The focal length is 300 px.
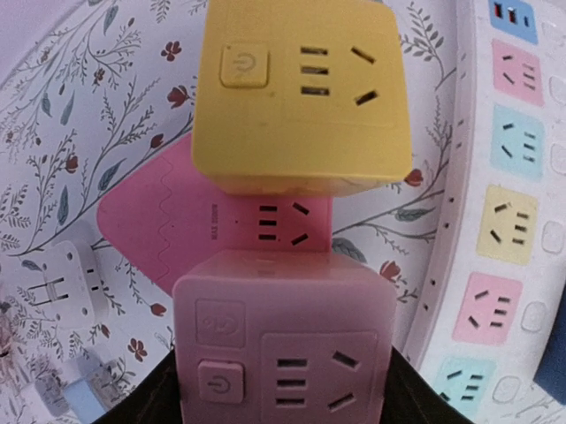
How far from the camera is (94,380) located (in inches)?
6.52

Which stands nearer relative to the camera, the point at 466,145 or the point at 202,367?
the point at 202,367

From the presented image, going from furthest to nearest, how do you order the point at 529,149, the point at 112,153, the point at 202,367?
the point at 112,153, the point at 529,149, the point at 202,367

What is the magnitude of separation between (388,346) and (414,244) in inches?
3.90

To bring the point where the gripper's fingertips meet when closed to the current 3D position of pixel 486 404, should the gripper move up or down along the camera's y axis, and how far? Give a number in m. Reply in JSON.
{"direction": "down", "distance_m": 0.052}

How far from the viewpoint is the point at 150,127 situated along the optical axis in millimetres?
185

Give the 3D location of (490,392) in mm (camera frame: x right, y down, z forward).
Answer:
(109, 96, 110)

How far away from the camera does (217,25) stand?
0.07 m

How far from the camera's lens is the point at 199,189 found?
12.7 cm

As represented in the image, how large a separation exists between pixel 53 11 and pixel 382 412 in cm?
43.5

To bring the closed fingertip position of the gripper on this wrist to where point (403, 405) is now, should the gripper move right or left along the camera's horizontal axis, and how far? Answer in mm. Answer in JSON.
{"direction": "right", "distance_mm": 29}

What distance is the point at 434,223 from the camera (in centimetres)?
15.0

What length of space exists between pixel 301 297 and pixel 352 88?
5.2 cm

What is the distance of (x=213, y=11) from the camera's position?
0.232 feet

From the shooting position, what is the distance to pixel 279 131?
0.230ft

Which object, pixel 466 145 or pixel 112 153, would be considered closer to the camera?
pixel 466 145

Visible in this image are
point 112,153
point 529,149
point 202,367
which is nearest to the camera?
point 202,367

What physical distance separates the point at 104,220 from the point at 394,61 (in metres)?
0.14

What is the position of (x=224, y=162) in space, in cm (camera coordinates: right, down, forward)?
(-1.3, -1.1, 7.0)

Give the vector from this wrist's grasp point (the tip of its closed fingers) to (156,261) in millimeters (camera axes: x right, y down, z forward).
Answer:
(-57, -28, 35)

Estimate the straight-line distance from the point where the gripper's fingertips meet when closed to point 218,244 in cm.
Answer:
5.5

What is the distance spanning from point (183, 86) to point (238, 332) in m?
0.17

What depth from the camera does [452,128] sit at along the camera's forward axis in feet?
0.49

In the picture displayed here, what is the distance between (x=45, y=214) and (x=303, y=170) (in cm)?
24.4

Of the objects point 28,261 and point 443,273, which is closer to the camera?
point 443,273

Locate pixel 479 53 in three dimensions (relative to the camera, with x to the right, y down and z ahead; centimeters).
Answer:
(10.4, -8.1, 12.0)

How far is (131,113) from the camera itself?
18.9 cm
